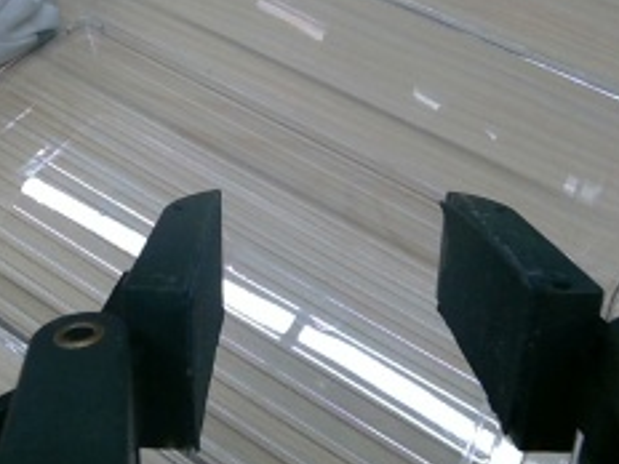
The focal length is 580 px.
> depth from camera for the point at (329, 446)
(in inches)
Approximately 7.3 in.
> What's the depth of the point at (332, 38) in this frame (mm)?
Approximately 296 mm.
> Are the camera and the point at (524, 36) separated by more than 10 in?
Yes.
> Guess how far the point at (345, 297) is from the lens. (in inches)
Approximately 8.5 in.
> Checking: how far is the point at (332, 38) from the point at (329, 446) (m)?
Approximately 0.201 m.
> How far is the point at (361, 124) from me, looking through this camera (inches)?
Approximately 10.4 in.
